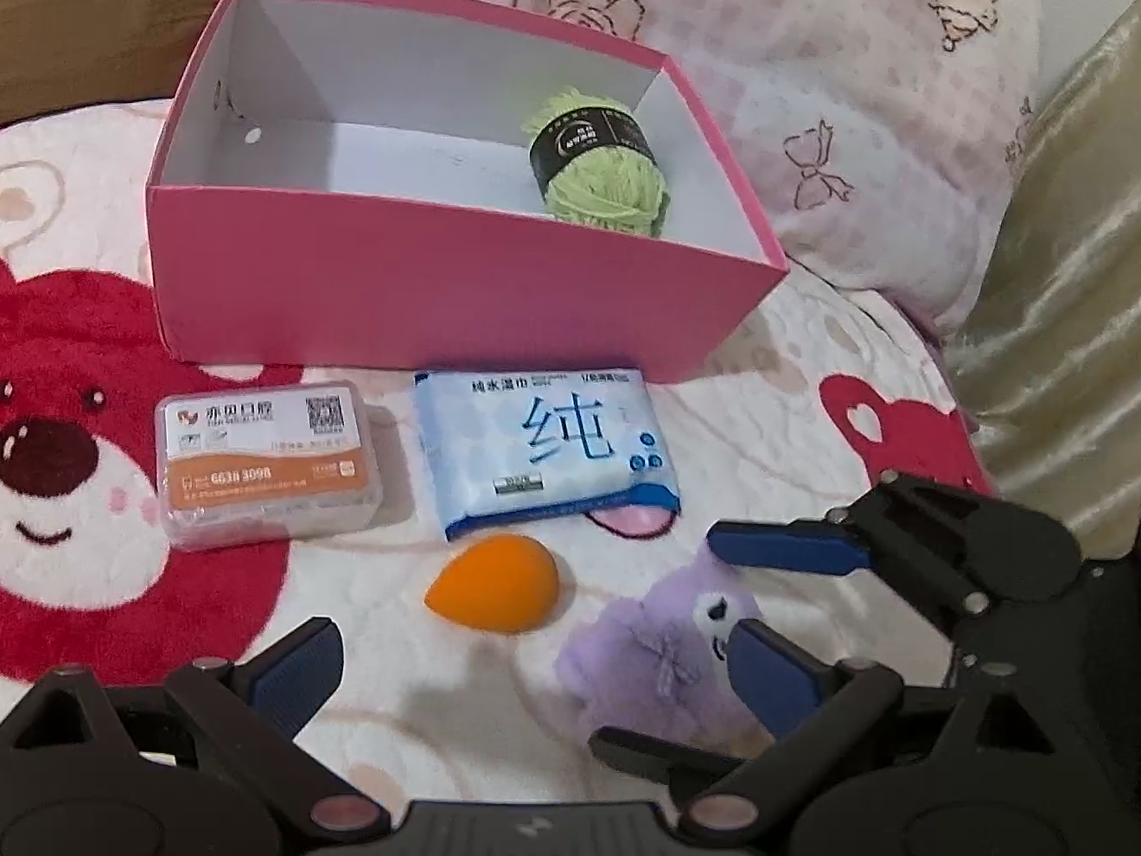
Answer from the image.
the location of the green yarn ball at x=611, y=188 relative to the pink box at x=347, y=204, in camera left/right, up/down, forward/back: 108 millimeters to the right, 67 millimeters up and 133 millimeters forward
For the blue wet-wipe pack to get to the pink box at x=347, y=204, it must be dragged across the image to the left.
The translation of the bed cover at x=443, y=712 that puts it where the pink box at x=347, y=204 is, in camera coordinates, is 29 millimeters to the left, 185 millimeters up and 34 millimeters back.
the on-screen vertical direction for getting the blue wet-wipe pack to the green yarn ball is up
